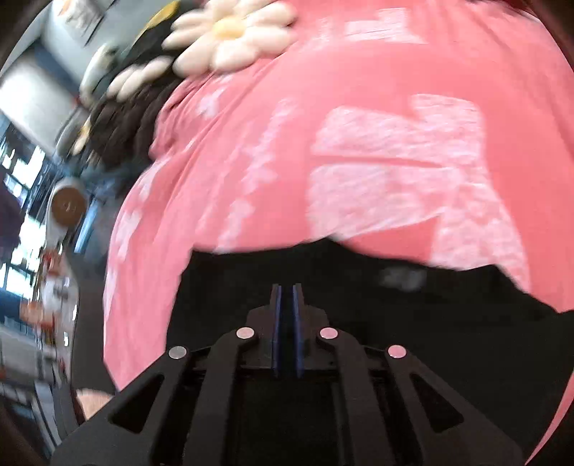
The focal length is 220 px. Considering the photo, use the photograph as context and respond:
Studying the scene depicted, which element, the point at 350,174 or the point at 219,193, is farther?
the point at 219,193

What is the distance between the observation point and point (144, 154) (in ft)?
2.006

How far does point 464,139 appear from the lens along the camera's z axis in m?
0.170

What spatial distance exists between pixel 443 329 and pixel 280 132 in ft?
0.937

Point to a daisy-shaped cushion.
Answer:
[233,36]

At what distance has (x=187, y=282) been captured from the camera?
0.200 m

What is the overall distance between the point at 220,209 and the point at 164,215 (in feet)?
0.536

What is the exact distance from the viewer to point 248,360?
68 mm

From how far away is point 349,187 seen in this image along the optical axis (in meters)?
0.197

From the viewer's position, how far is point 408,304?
0.133 metres

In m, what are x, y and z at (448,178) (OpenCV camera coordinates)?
(0.152, -0.054, 0.163)

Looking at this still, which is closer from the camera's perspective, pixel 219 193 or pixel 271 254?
pixel 271 254

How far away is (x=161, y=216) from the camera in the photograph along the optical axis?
382 millimetres

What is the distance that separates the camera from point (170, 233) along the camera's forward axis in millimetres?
299

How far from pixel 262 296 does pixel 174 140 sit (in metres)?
0.625

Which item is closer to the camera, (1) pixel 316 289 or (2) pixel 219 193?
(1) pixel 316 289

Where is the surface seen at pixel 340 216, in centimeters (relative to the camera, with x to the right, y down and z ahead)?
(4.6, -1.6, 18.9)

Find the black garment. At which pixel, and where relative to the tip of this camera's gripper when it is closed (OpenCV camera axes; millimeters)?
(358, 305), offset (48, 11, 11)

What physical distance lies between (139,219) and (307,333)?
1.543 feet
